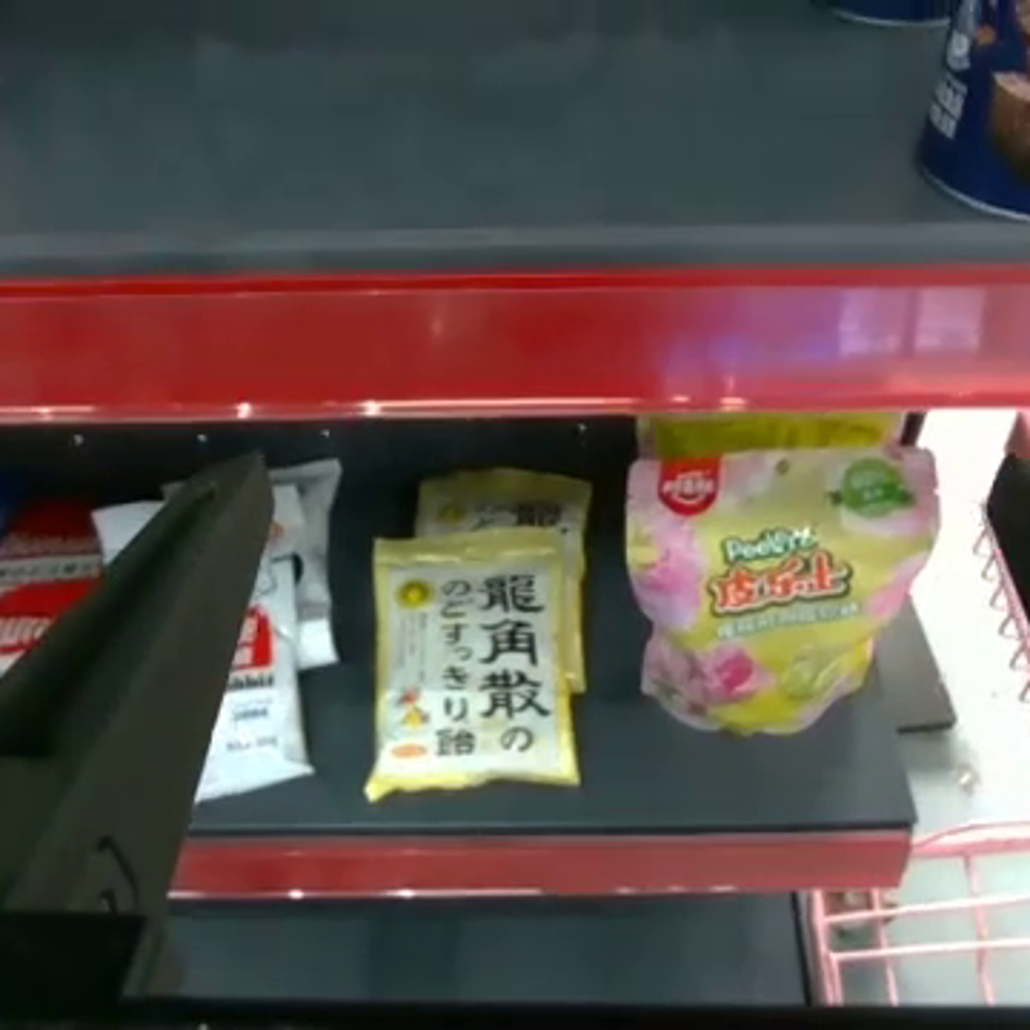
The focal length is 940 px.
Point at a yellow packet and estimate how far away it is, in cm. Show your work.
Location: (473, 659)
Endpoints: (463, 534), (473, 785)
Span in pixels = sqrt((473 - 463)^2 + (785 - 534)^2) = 251 px
Physical span ≈ 17.6 cm
Depth = focal length * physical span / span in pixels = 940 * 17.6 / 251 = 65.9 cm
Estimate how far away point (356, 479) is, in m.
0.73
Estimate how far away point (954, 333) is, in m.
0.26
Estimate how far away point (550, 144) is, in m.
0.29
